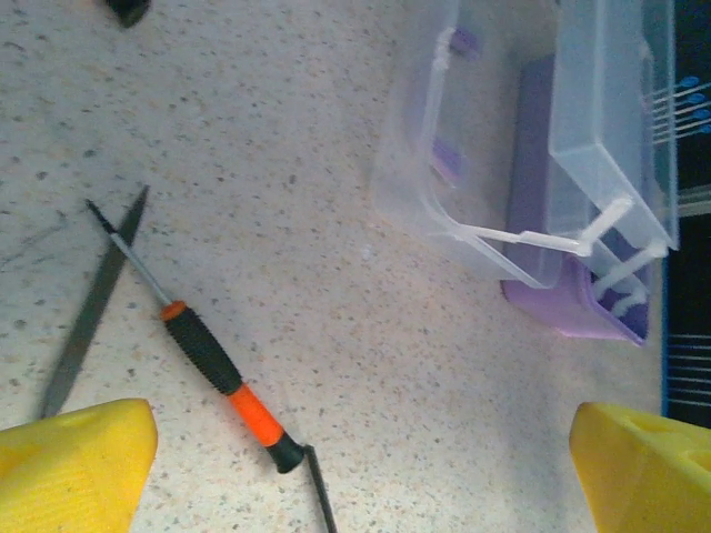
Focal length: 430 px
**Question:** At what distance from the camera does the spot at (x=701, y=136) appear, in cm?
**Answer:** It's roughly 67.0 cm from the lens.

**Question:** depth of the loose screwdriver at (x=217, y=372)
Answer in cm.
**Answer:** I'd say 18.2 cm.

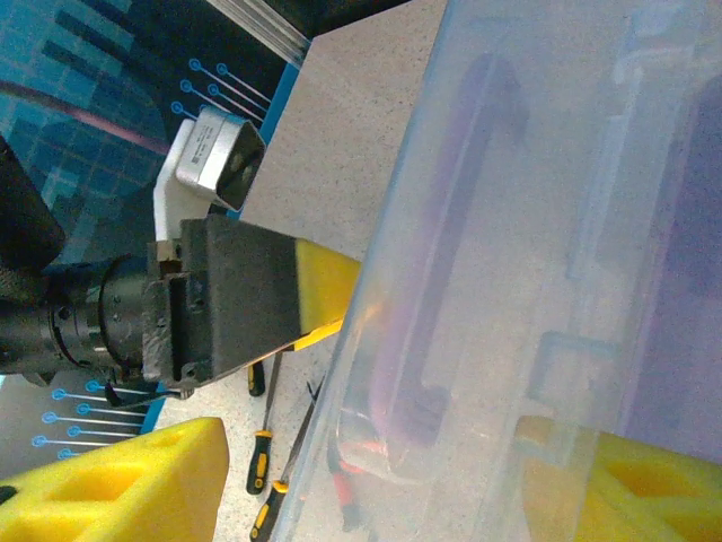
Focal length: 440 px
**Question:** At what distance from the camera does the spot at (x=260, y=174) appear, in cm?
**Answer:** It's roughly 69.1 cm from the lens.

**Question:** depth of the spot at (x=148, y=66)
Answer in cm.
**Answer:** I'd say 64.3 cm.

